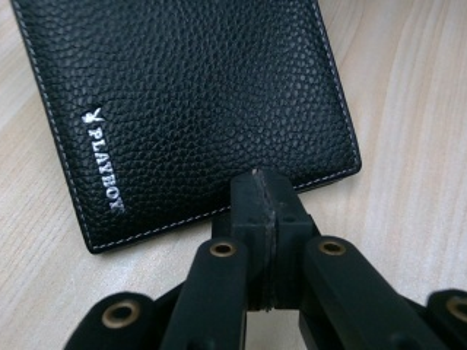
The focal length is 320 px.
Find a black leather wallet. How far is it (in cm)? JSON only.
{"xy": [190, 86], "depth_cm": 9.6}
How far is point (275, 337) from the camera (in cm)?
10.0
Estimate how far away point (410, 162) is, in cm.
12.5
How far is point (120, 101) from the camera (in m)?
0.095
